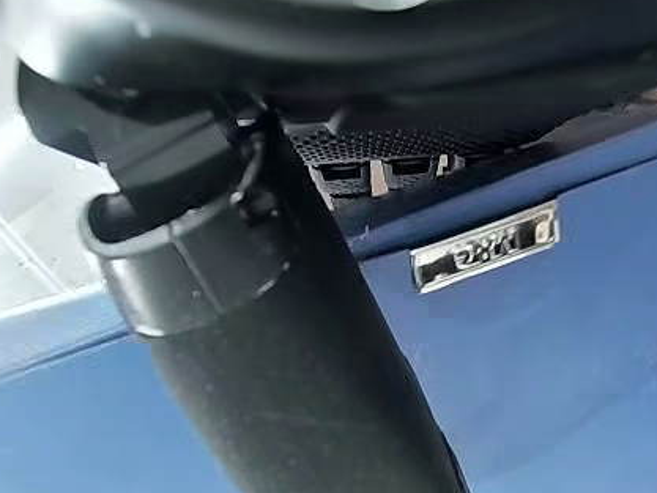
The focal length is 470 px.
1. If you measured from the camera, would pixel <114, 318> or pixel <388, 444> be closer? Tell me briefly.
It looks like pixel <388, 444> is nearer.
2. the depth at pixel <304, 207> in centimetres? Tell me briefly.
6.4 centimetres from the camera.
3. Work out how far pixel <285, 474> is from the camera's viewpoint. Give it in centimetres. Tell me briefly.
Roughly 6.8 centimetres from the viewpoint.
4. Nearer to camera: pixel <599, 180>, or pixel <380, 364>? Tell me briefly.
That's pixel <380, 364>.
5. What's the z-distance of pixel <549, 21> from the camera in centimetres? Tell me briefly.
It's about 5.0 centimetres away.
